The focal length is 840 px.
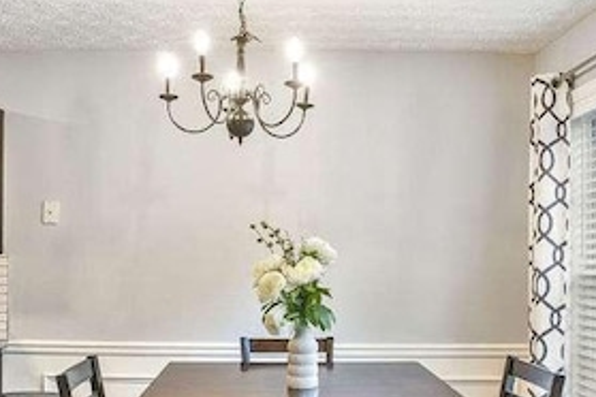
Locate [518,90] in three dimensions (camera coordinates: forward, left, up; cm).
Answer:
(439, -114, 56)

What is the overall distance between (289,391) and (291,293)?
1.23ft

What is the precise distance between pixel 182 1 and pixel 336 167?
1263 millimetres

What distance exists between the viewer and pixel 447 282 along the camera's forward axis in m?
4.33

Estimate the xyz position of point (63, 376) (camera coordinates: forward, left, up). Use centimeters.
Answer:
(254, 72, -55)

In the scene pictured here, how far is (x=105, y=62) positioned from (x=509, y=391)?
103 inches

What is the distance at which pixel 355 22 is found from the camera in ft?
12.5

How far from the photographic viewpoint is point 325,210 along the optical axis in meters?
4.34

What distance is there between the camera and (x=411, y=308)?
4.32m

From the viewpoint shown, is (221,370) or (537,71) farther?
(537,71)

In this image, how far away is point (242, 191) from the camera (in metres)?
4.35

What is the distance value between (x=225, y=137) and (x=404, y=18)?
115 cm

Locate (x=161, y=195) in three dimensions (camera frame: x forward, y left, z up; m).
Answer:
(4.35, 0.71, 0.01)

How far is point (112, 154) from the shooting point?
4349 mm

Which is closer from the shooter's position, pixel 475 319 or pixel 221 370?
pixel 221 370

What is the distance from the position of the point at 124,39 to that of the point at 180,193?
812 mm

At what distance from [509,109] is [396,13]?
3.35 ft

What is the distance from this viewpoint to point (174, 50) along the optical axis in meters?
4.29

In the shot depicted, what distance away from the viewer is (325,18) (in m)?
3.75

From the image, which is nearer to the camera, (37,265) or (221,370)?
(221,370)

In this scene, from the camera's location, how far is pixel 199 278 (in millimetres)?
4318
